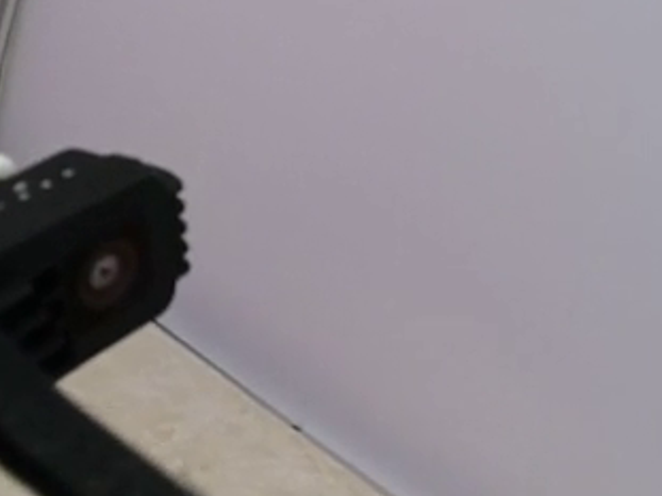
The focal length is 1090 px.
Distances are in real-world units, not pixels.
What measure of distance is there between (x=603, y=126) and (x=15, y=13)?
1.689 feet

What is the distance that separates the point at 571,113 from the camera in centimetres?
62.6

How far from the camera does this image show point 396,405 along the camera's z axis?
71.1 cm

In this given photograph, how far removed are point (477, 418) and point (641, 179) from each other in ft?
0.597

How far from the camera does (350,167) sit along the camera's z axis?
2.345ft

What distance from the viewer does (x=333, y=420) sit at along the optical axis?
74.1 cm

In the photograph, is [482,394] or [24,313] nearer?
[24,313]

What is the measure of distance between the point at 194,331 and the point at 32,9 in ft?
1.014

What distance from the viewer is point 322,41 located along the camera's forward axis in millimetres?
718

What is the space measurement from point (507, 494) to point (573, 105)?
24.3 cm

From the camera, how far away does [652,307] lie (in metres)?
0.609

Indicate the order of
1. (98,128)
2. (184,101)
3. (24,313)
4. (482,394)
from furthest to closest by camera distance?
(98,128), (184,101), (482,394), (24,313)

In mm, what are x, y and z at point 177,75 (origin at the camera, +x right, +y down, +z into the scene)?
(-112, -128, 791)

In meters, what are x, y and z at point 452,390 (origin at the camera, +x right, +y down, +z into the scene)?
(0.077, 0.090, 0.687)

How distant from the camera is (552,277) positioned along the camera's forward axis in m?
0.642

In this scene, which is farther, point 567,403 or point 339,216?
point 339,216

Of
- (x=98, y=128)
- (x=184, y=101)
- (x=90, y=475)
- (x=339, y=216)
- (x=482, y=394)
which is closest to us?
(x=90, y=475)

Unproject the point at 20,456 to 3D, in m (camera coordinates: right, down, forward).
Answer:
(-0.033, 0.023, 0.113)

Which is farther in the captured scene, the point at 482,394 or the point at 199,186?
the point at 199,186

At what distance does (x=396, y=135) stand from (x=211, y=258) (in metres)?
0.180

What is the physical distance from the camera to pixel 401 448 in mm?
712

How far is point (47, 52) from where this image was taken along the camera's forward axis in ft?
2.858

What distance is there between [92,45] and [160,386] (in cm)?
29.9
